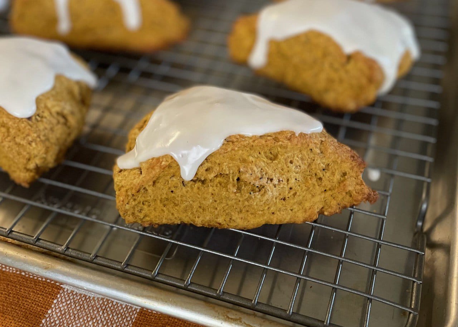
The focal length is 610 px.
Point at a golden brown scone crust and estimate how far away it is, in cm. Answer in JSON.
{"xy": [245, 183], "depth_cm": 24.5}
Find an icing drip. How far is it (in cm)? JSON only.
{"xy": [209, 126], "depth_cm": 24.6}
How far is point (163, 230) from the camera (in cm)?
26.5
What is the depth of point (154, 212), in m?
0.25
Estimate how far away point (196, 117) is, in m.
0.25
